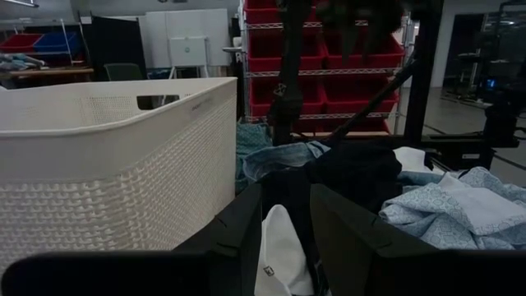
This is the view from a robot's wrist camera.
- How far forward until the jaws are level with the white cloth at (291, 276)?
- Approx. 4.0 inches
- What move in the plane perpendicular to the gripper's axis makes the tool tip face the white cloth at (291, 276) head-on?
- Right: 0.6 inches and down: 5.7 inches
- How distant is the white bin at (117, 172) from the gripper fingertips?
- Approx. 3.6 inches
- Straight-line distance, gripper fingertips to the light blue cloth at (274, 159)?
- Approx. 14.5 inches
